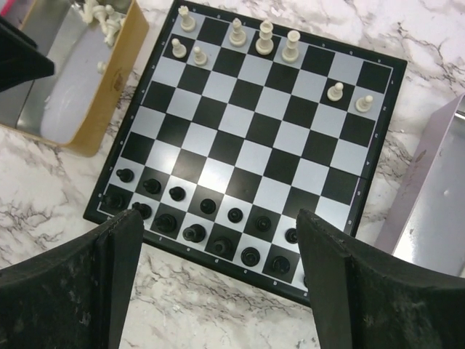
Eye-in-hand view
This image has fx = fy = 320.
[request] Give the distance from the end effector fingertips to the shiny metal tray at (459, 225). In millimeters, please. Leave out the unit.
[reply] 304
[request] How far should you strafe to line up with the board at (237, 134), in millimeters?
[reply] right by 15
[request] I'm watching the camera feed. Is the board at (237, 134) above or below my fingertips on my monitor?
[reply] above
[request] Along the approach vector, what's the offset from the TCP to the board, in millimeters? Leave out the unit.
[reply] 177
